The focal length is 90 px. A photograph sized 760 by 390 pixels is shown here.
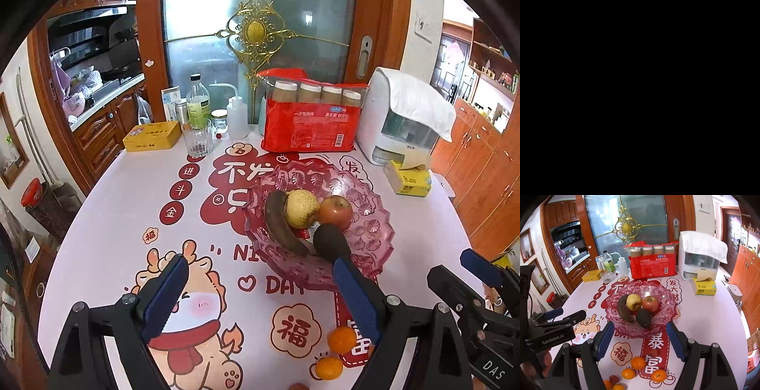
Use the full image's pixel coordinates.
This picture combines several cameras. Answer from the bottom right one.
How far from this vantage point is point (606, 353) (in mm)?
279

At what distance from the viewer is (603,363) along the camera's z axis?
9.83 inches

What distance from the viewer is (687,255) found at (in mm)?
390

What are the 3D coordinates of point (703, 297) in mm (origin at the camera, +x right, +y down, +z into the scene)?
(334, -3, 398)

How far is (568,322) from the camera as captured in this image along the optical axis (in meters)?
0.098

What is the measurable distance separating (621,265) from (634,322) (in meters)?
0.420

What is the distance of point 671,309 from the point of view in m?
0.321

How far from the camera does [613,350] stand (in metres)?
0.288

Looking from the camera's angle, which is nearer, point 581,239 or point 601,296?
point 601,296

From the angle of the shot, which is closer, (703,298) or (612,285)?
(703,298)

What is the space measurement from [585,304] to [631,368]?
43.9 cm

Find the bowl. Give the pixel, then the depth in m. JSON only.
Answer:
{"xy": [661, 324], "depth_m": 0.296}

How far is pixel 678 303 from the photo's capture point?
15.83 inches

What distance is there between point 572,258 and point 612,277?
1.272 meters

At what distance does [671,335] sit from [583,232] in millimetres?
900

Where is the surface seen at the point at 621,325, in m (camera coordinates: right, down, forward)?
(-0.068, 0.098, 0.314)

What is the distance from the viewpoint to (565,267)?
3.347ft

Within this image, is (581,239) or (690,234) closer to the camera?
(690,234)
